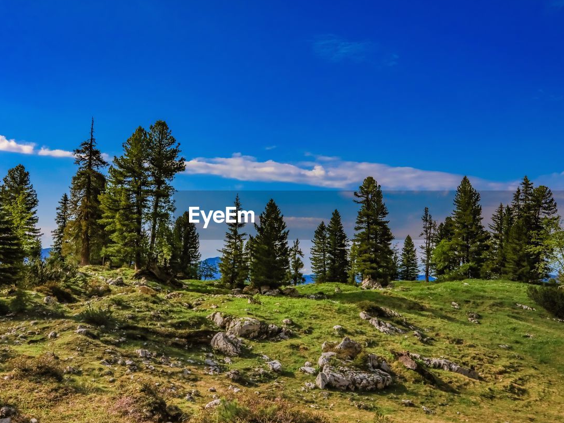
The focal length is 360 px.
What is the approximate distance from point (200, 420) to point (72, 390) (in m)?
5.24

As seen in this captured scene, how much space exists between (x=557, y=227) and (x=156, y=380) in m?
49.9

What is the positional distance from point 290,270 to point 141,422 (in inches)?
2480

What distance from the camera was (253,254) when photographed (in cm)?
4440

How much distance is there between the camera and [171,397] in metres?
12.4

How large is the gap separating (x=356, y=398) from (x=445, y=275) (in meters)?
52.1

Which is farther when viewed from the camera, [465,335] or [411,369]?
[465,335]

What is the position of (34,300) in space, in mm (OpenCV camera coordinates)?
(-15662, 5646, 22059)

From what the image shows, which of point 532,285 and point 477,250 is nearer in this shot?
point 532,285

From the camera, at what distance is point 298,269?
73868mm

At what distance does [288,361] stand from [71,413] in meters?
10.6

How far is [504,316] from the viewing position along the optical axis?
1309 inches

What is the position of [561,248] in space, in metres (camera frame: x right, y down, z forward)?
(33.09, 4.40, 43.02)

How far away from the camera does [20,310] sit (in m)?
20.3

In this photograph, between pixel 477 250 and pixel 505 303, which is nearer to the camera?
pixel 505 303

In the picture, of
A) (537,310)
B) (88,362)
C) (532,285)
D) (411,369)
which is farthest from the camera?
(532,285)

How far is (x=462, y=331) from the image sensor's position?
91.7ft

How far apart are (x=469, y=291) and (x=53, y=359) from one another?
41295 millimetres

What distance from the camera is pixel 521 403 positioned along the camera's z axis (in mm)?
17163

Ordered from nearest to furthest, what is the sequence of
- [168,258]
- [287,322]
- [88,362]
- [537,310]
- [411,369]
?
1. [88,362]
2. [411,369]
3. [287,322]
4. [537,310]
5. [168,258]

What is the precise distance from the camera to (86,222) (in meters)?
42.4

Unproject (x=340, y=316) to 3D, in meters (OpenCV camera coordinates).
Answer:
(4.44, 7.99, 27.12)

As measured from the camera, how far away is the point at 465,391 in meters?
17.6
